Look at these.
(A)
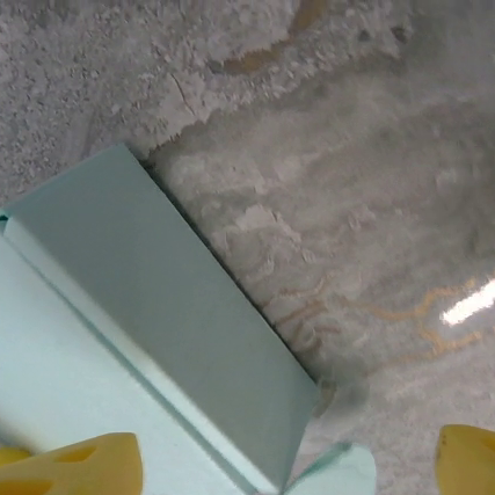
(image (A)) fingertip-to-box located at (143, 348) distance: 43 millimeters
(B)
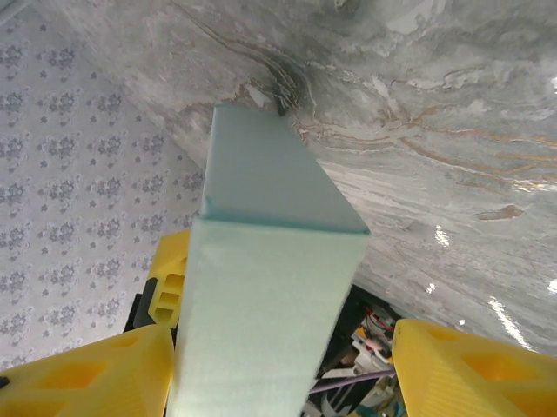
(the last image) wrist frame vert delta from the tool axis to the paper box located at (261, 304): 15 millimeters up
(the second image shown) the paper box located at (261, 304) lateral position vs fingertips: 6 millimeters to the left
